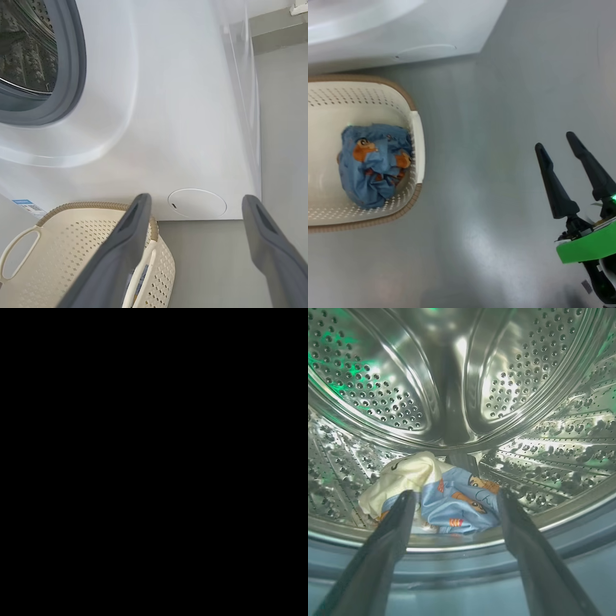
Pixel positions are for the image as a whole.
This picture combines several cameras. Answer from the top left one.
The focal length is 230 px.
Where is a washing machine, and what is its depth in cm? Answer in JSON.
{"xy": [170, 111], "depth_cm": 25.9}
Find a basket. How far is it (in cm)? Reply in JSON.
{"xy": [77, 257], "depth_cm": 50.1}
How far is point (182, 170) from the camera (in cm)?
33.9
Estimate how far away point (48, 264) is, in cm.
44.7
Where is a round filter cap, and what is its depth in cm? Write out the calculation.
Location: (196, 203)
Edges: (168, 204), (226, 204)
Size in pixels = 226 - 168 = 58 px
True size ≈ 10.5 cm
Distance from the camera = focal length * true size / size in pixels = 230 * 10.5 / 58 = 41.6 cm
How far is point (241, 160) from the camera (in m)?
0.300
